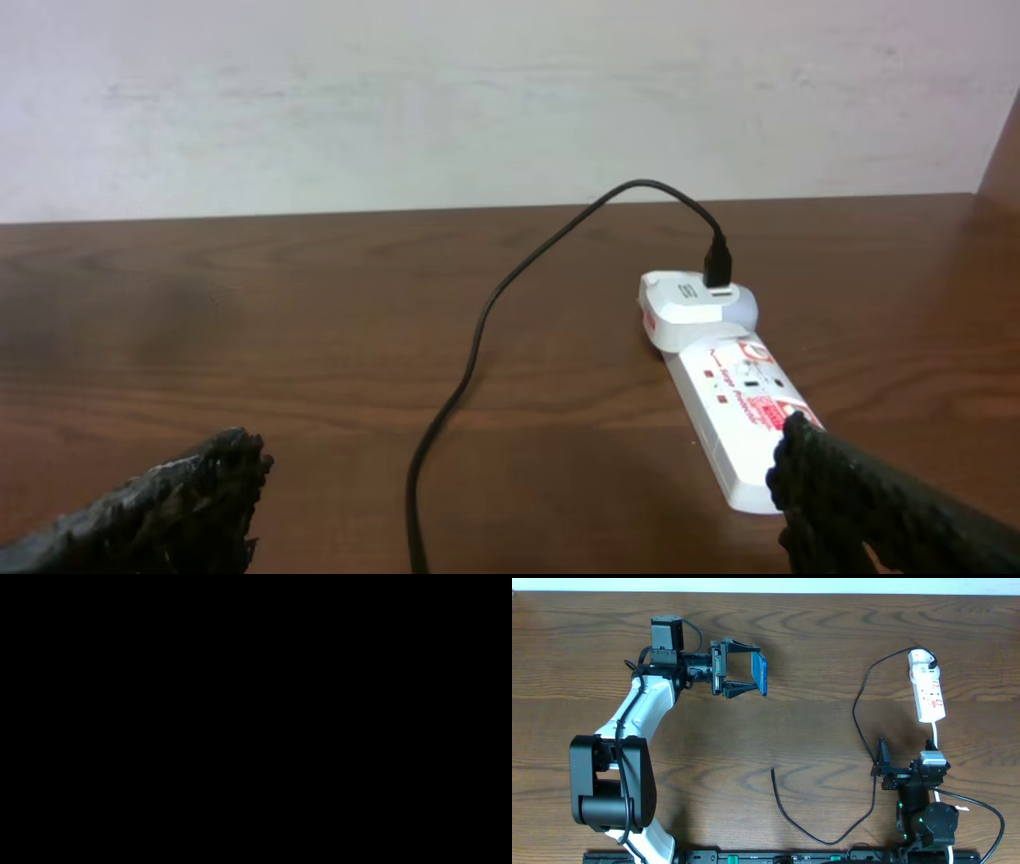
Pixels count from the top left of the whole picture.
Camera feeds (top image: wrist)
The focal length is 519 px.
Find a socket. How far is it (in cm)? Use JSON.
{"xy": [731, 401], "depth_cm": 30.0}
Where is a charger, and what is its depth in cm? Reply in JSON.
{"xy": [697, 310], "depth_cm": 32.6}
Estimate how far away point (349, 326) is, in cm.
41.9
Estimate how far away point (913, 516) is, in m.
0.063
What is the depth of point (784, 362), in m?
0.363
